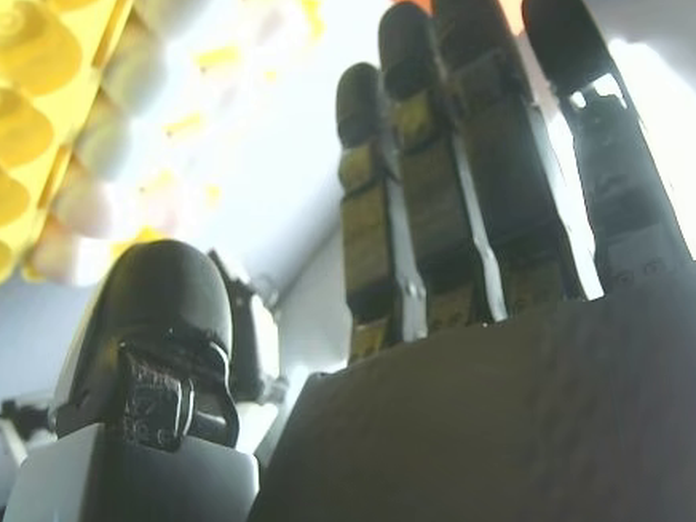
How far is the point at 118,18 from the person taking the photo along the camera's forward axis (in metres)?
0.198

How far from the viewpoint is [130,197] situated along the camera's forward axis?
265 millimetres

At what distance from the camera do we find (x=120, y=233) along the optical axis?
0.278 metres

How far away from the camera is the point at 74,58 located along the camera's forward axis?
0.198 metres

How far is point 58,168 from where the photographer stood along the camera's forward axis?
0.252 m
